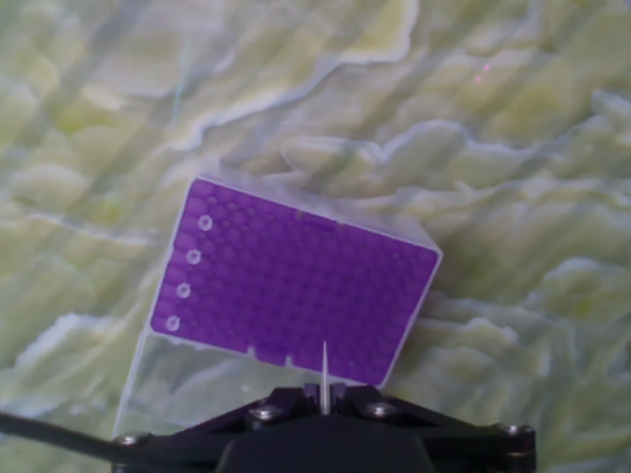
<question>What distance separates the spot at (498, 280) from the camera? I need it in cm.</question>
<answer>33.6 centimetres.</answer>
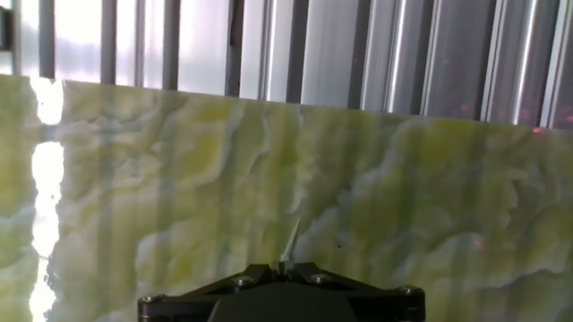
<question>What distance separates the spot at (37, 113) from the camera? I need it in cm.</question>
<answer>26.4 centimetres.</answer>
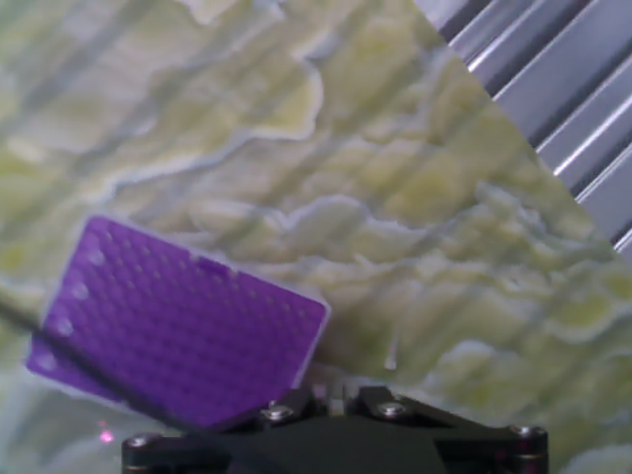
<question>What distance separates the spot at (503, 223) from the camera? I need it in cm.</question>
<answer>34.3 centimetres.</answer>
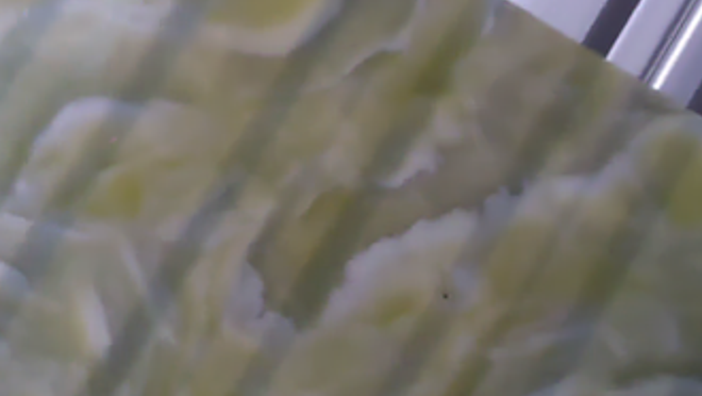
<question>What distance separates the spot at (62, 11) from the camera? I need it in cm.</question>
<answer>32.2 centimetres.</answer>
